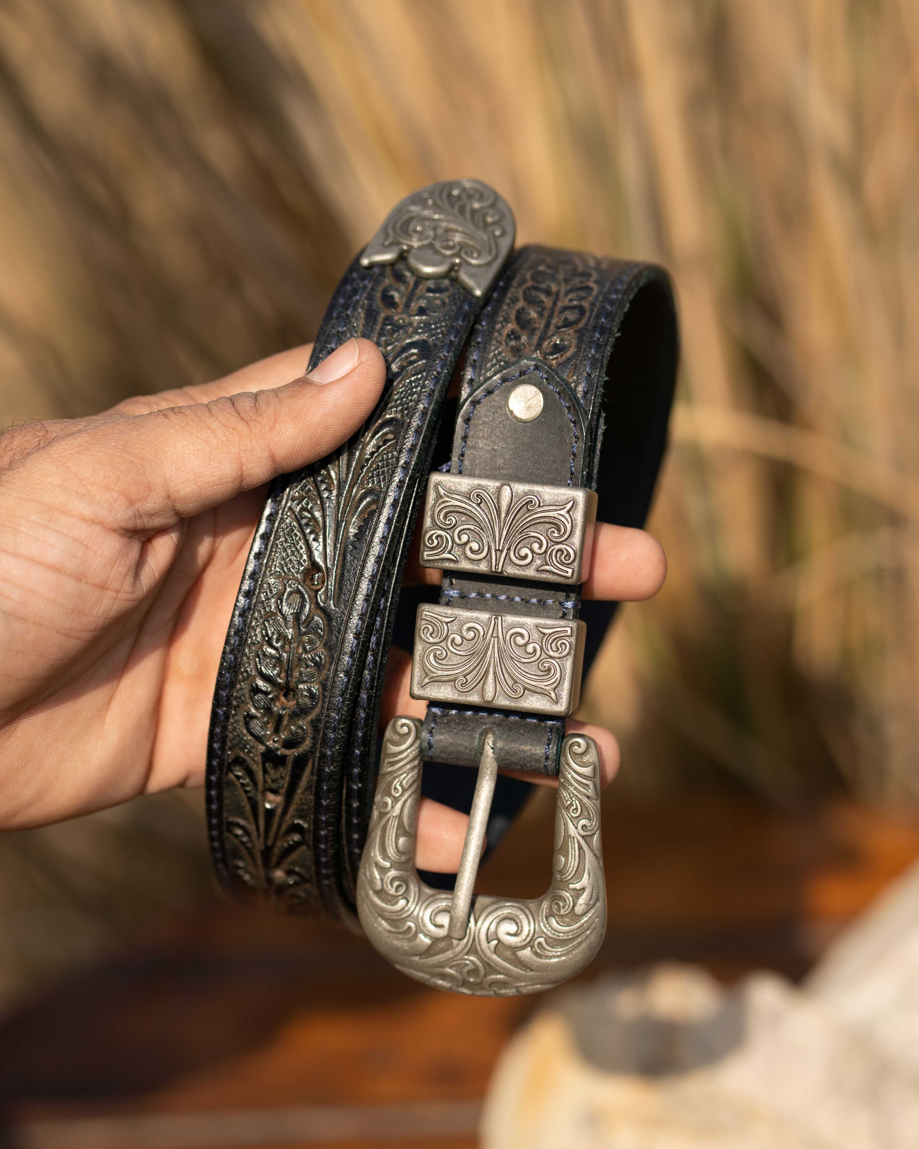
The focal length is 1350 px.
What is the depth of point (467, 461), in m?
0.34
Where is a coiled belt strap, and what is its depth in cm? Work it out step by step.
Position in the image: (339, 565)
Edges: (253, 893), (454, 181)
Size in pixels = √((454 − 253)² + (893 − 181)²) = 740 px
Real size ≈ 18.4 cm
Distance = focal length × real size ÷ size in pixels = 1350 × 18.4 ÷ 740 = 33.6 cm
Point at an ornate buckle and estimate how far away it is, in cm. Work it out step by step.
Position in the image: (481, 920)
Edges: (366, 840), (603, 930)
Size in pixels = √((603 − 366)² + (930 − 840)²) = 254 px
Real size ≈ 6.0 cm
Distance = focal length × real size ÷ size in pixels = 1350 × 6.0 ÷ 254 = 31.9 cm
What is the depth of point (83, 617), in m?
0.34
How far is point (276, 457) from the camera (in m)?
0.33
